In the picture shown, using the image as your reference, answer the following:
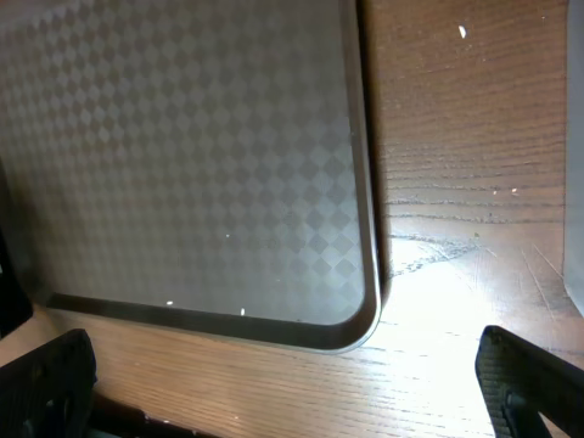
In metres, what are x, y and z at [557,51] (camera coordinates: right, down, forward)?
(0.132, -0.083, 0.200)

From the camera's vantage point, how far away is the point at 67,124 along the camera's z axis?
0.351 m

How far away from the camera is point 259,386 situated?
13.65 inches

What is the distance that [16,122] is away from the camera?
378 mm

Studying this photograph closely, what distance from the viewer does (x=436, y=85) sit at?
0.226 meters

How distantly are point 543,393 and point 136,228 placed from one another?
13.18 inches

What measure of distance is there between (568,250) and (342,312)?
0.143m

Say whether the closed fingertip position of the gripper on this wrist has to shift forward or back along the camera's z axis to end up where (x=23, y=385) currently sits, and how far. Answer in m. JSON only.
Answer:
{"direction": "back", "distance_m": 0.026}

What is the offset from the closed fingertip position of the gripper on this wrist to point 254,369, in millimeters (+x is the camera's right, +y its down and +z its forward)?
(-29, 97, 249)

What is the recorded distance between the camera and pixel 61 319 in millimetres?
446

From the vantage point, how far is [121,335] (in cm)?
40.9

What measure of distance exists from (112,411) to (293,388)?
0.863 ft

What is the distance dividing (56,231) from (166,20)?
25.2 cm

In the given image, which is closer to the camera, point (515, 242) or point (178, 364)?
point (515, 242)

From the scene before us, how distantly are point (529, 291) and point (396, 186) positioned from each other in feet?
0.322

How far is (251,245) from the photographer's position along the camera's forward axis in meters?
0.305

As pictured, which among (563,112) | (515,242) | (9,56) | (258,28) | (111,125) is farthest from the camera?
(9,56)

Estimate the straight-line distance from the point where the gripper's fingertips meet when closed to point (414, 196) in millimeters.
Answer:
179

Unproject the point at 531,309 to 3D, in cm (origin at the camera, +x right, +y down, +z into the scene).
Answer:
(14.2, 5.4, 23.8)

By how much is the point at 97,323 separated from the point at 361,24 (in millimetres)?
388

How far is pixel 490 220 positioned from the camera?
23.4 cm

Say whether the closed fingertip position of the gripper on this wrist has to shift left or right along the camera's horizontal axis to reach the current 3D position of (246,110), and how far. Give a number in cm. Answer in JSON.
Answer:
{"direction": "left", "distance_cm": 2.8}

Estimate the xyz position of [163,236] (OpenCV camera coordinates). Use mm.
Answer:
(-112, 15, 341)

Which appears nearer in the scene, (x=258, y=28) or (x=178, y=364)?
(x=258, y=28)

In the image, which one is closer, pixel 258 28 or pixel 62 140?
pixel 258 28

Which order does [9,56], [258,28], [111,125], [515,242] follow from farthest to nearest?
[9,56] → [111,125] → [258,28] → [515,242]

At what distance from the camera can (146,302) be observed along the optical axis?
37.4cm
